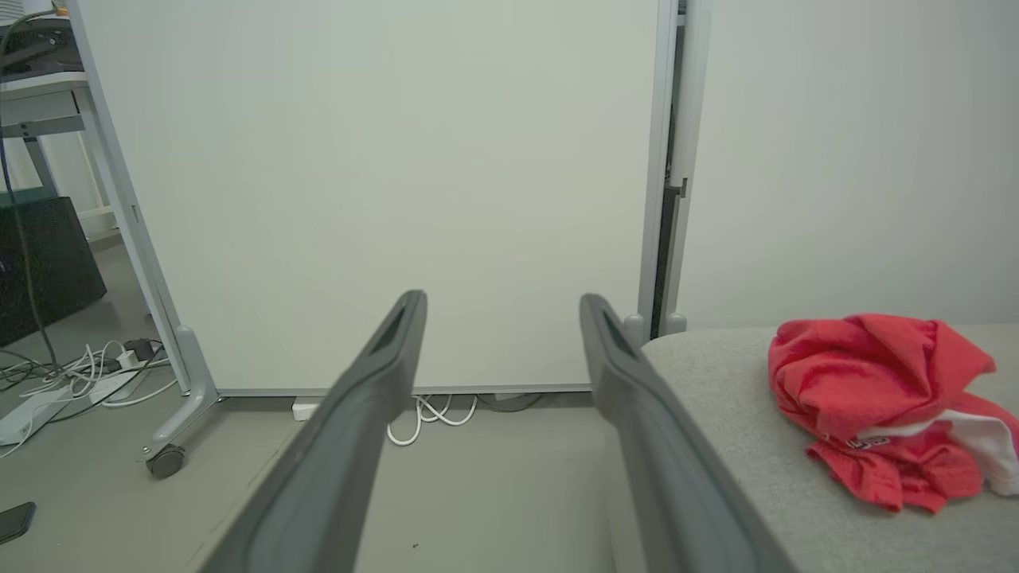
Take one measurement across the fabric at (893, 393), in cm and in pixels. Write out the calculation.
Actual size ≈ 12.2 cm
Opposite edges: (893, 317), (893, 510)
Size in the image = 510 - 317 = 193 px
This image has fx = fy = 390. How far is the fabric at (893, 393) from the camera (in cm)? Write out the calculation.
Depth = focal length × actual size / size in the image = 390 × 12.2 / 193 = 24.7 cm
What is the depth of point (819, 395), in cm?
26.5
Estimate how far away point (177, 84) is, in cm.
64.9
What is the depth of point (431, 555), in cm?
59.7
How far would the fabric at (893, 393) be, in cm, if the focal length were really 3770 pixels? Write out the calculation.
Depth = focal length × actual size / size in the image = 3770 × 12.2 / 193 = 238.3 cm
